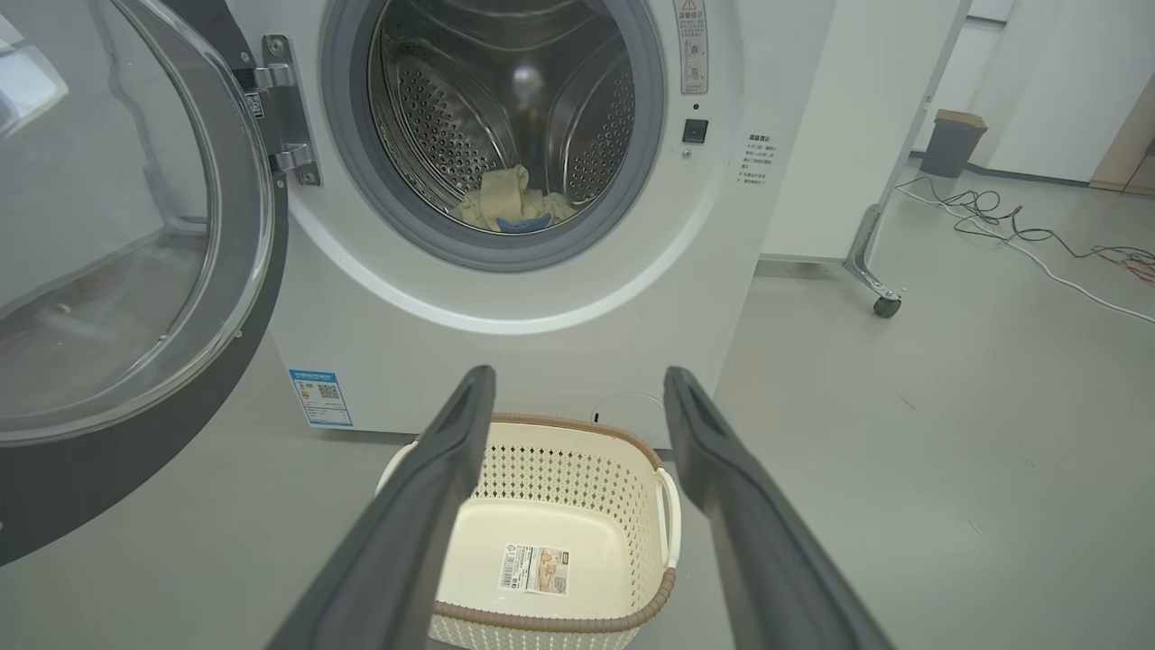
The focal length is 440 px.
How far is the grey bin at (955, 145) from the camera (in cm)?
257.9
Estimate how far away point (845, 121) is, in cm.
102.5
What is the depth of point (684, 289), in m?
0.50
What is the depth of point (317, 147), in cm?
43.8
